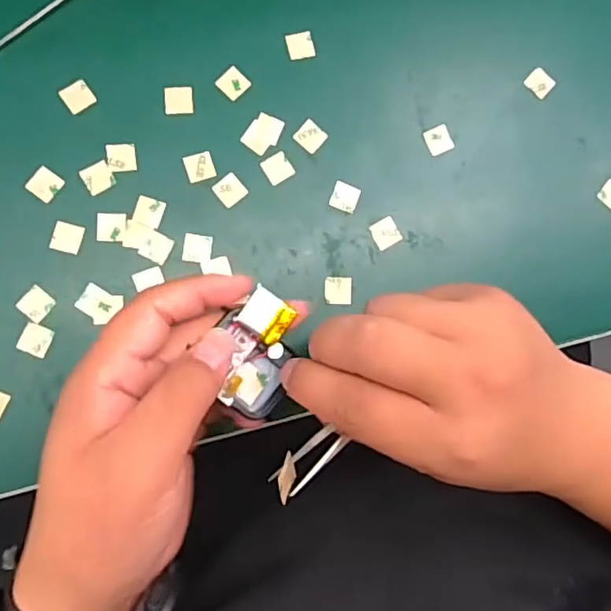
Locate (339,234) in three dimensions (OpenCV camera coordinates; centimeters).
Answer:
(2.0, -4.4, 33.6)

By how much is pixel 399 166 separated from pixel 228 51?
12.2cm

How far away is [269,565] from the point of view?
1.000ft

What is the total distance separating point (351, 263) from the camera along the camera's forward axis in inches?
13.25

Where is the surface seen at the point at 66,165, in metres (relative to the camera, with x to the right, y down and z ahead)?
(-0.134, -0.081, 0.316)

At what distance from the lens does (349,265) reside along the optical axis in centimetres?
33.7

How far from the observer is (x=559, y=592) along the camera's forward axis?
0.29m

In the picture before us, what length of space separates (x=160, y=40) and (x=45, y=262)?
143 millimetres

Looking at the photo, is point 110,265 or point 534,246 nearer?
point 110,265

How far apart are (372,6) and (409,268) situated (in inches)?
6.40

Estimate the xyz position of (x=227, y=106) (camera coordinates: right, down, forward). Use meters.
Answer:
(-0.046, -0.119, 0.328)

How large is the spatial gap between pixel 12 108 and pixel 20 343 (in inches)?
5.12

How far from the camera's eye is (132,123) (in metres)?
0.32

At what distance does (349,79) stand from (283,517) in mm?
257

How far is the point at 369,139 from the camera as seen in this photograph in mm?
338

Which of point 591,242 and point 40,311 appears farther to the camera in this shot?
point 591,242

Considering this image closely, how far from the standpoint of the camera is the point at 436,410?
0.21m

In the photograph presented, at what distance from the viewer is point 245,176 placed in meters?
0.33

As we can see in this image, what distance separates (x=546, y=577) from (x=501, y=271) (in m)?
0.16

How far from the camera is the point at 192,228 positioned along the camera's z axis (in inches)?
12.78

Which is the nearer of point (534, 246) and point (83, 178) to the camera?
point (83, 178)
